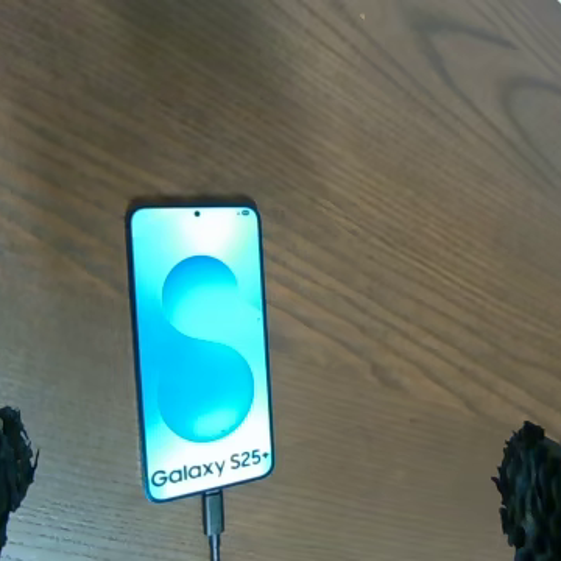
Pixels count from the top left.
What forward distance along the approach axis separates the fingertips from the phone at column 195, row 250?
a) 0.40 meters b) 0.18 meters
b)
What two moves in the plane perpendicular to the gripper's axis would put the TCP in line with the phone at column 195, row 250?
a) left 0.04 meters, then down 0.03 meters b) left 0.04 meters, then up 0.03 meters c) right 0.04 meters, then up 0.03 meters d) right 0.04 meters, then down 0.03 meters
a)
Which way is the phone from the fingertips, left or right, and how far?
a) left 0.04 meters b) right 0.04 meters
a)
